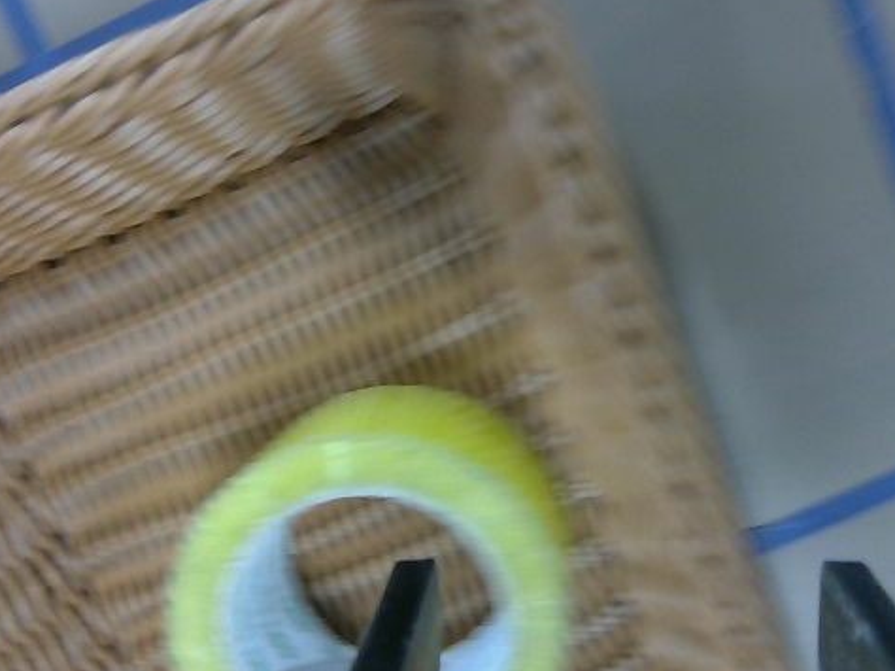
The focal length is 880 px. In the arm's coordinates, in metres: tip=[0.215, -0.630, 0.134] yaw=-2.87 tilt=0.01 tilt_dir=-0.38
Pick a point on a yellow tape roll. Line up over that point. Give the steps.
Yellow tape roll: pixel (429, 448)
Where the gripper would land: (607, 453)
Gap right in the picture: about -0.048 m
Gap up in the picture: about 0.007 m
Picture right, in the arm's axes = (cos(yaw), sin(yaw)) = (cos(-2.87), sin(-2.87)) = (-0.963, -0.268)
Picture up, in the arm's axes = (-sin(yaw), cos(yaw)) = (0.268, -0.963)
Move = gap right * picture right + gap up * picture up = -0.048 * (-0.963, -0.268) + 0.007 * (0.268, -0.963) = (0.048, 0.006) m
Goal = tip + move = (0.215, -0.630) + (0.048, 0.006) = (0.263, -0.624) m
Distance to move = sqrt(0.048^2 + 0.006^2) = 0.048 m
Lined up already (within 0.02 m)? 0.048 >= 0.02, so no
